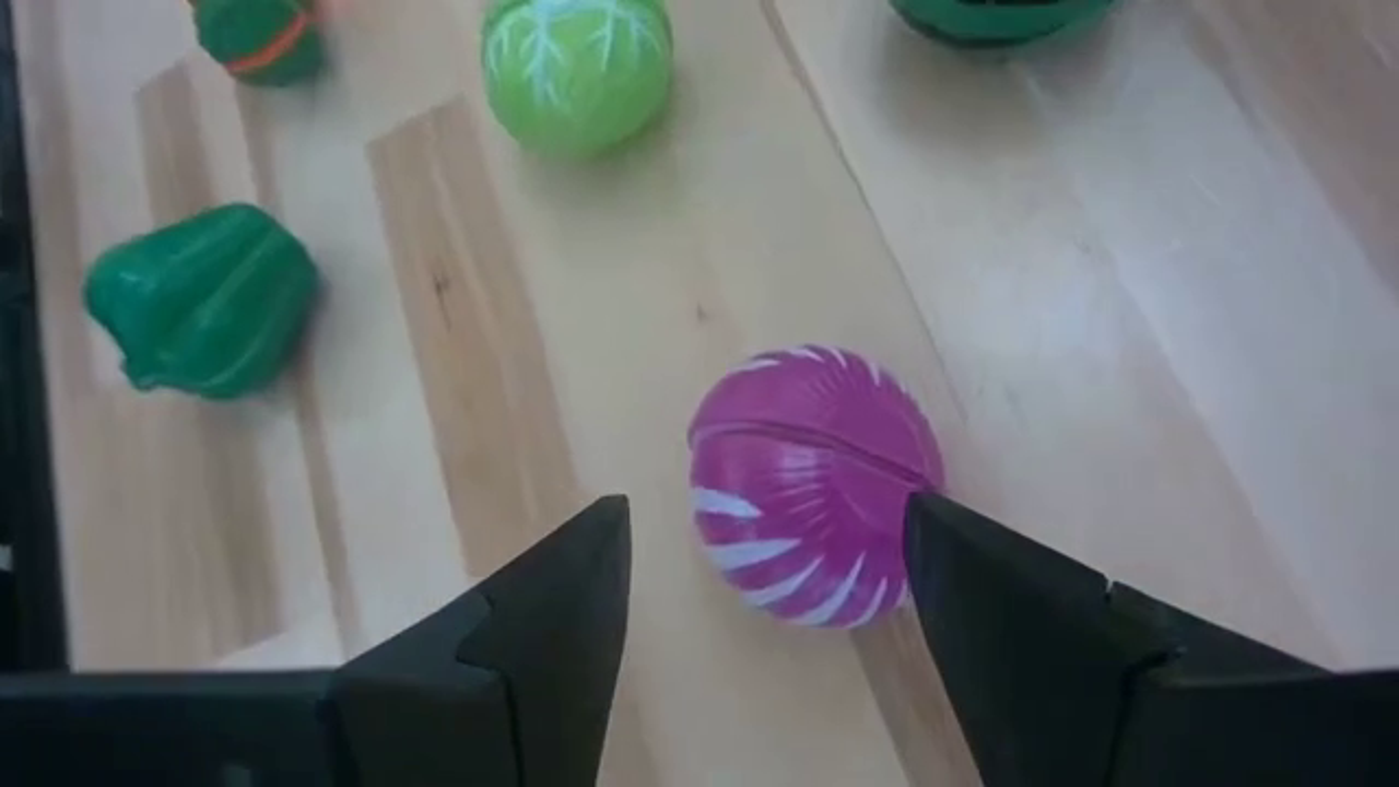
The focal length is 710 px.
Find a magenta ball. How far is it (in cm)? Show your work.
Position in the image: (814, 447)
Opposite edges: (765, 611), (851, 352)
Size in the image = sqrt((851 - 765)**2 + (611 - 352)**2) = 273 px
Real size ~ 5.0 cm
Depth = focal length * real size / size in the image = 710 * 5.0 / 273 = 13.0 cm
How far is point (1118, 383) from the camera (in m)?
0.15
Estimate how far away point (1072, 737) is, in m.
0.07
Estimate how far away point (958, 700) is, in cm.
9.0
